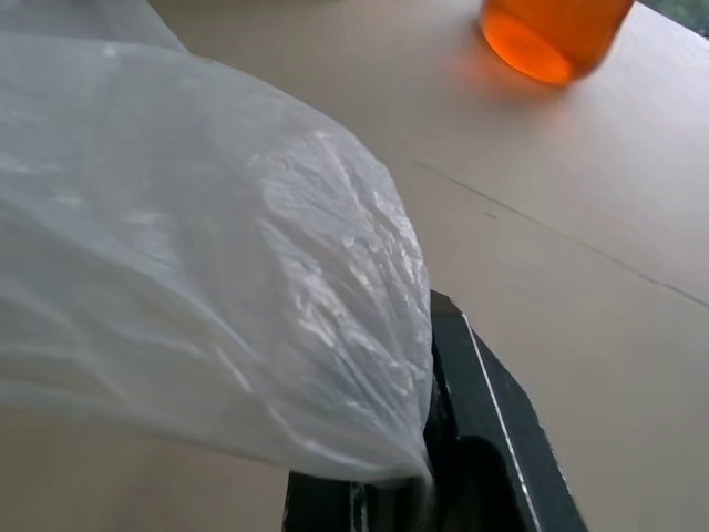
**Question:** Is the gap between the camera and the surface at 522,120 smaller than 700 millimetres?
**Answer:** yes

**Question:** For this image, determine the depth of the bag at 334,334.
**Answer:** around 64 millimetres

